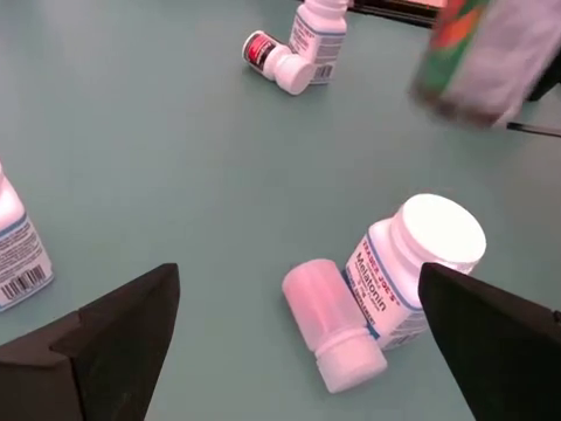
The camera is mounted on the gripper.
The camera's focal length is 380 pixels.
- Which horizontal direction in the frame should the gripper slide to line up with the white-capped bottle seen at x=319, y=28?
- Right.
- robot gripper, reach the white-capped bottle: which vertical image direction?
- Up.
